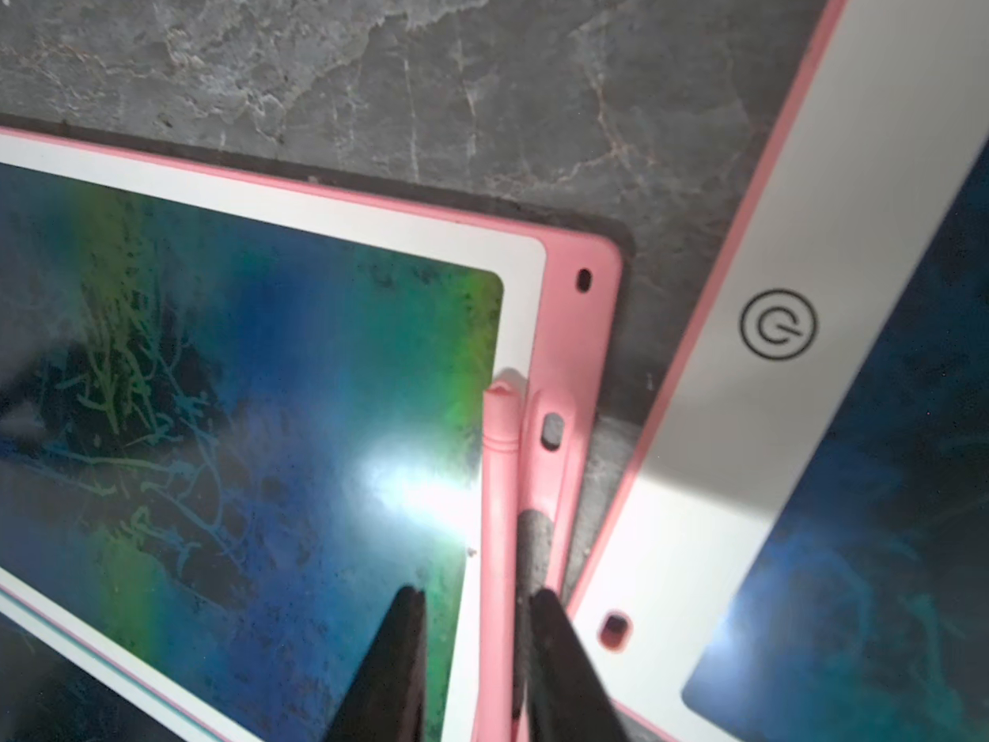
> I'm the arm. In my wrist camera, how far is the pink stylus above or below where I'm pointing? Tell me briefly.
Go 0.7 inches up.
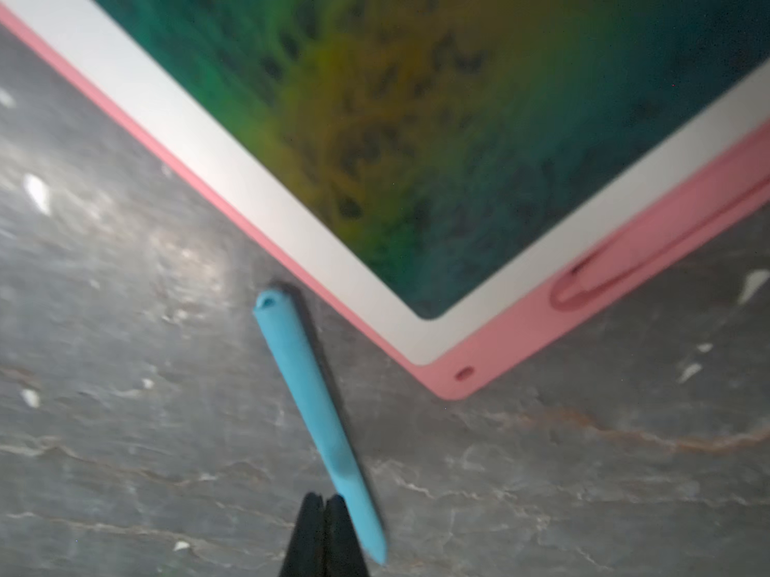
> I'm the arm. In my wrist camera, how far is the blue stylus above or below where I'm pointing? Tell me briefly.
Go 2.1 inches up.
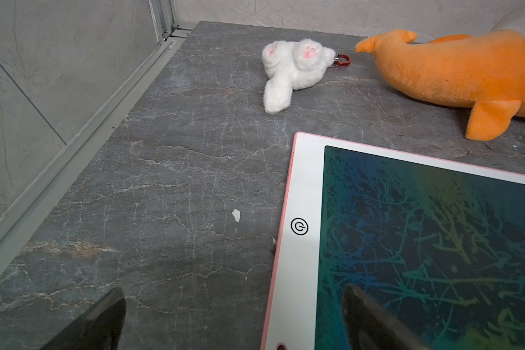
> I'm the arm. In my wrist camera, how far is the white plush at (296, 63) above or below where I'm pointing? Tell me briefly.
Go 3.5 inches up.
